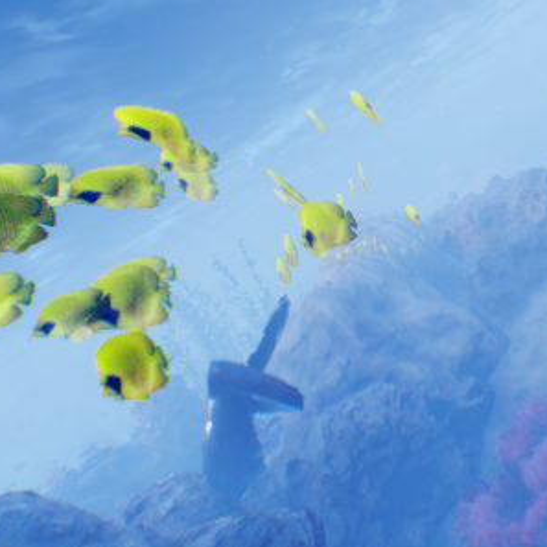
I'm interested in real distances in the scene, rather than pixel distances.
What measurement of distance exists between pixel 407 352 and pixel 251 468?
5.12 m

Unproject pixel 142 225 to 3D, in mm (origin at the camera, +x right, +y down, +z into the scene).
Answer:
(-7895, -3300, 40111)

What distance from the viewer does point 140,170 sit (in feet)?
13.7

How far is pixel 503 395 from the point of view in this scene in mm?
14574

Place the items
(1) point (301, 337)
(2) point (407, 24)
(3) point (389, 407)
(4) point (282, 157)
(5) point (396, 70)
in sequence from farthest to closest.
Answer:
(4) point (282, 157) → (5) point (396, 70) → (2) point (407, 24) → (1) point (301, 337) → (3) point (389, 407)

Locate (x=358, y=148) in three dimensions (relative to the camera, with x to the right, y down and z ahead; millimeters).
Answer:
(9463, -13725, 62547)

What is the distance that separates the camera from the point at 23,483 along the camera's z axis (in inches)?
2192

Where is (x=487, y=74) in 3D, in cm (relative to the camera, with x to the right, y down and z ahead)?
(2592, -2414, 6582)

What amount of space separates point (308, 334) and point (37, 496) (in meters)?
7.99

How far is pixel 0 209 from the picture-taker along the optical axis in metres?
3.55

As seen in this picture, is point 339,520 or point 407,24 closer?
point 339,520

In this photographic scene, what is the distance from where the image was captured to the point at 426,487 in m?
14.2

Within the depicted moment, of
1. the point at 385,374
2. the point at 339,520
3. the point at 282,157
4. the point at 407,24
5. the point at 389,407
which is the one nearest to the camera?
the point at 339,520

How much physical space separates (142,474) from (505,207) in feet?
54.9

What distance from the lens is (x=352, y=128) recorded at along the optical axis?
49.0 m

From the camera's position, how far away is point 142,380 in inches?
128

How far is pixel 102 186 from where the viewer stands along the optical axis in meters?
3.93

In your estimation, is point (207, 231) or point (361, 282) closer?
point (361, 282)

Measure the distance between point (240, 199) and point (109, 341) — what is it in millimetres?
48681

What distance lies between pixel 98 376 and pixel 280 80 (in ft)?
150

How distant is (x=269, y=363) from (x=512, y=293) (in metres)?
8.26

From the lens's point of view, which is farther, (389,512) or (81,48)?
(81,48)

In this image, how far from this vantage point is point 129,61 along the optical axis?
18097mm
